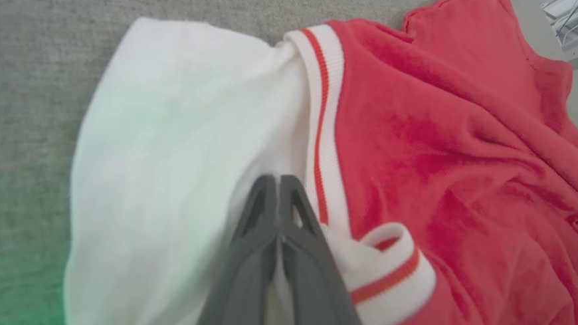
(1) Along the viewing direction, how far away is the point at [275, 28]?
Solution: 13.3 cm
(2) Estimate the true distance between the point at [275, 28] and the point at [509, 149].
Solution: 16.1 cm
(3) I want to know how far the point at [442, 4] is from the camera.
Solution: 21.1 cm
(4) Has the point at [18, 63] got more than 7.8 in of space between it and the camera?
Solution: Nope
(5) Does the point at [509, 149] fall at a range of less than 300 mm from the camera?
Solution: Yep
